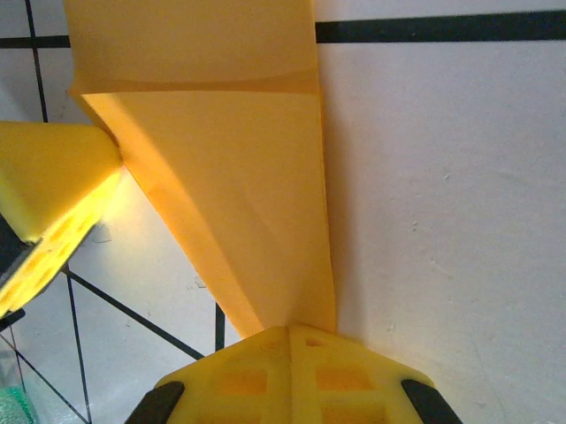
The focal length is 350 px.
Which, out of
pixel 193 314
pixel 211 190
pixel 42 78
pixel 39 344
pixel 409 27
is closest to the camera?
pixel 409 27

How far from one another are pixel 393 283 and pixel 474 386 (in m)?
0.025

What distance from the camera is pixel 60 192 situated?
93 millimetres

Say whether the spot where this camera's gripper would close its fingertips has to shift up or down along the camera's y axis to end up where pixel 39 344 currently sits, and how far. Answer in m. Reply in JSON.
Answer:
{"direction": "down", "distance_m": 0.047}

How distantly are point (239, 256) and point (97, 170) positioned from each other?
5.0cm

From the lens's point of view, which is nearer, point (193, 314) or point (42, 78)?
point (193, 314)

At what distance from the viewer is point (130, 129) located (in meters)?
0.105

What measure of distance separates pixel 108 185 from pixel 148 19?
5.1cm

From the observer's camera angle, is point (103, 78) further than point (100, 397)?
No

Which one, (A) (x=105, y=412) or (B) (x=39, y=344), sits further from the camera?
(B) (x=39, y=344)

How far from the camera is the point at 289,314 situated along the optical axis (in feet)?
0.296

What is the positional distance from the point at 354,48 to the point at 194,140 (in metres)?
0.047

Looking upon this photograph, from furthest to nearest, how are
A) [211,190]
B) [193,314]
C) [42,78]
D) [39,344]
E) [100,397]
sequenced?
[39,344] > [100,397] > [42,78] > [193,314] > [211,190]

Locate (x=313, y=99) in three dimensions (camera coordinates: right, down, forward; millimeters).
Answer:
(6, -24, 72)

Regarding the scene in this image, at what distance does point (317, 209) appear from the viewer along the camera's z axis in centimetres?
7.9

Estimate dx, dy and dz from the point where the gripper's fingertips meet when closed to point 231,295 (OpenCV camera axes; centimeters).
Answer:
(-1.7, -1.1, 0.8)

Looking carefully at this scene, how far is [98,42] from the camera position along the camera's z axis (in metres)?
0.108

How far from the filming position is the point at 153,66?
96 mm

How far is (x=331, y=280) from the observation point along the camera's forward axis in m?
0.082

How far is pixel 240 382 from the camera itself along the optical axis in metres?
0.072

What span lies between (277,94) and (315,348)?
0.056m

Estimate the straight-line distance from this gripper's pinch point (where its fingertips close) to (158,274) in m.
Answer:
0.056

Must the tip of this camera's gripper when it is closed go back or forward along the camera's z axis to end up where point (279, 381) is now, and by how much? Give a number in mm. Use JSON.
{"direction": "back", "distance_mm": 29}

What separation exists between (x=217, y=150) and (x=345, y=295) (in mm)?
48

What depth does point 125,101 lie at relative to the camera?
0.339ft

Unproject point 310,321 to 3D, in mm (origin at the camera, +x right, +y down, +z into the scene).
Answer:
(7, 26, 87)

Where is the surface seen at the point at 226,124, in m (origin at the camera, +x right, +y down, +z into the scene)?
(-0.014, -0.022, 0.086)
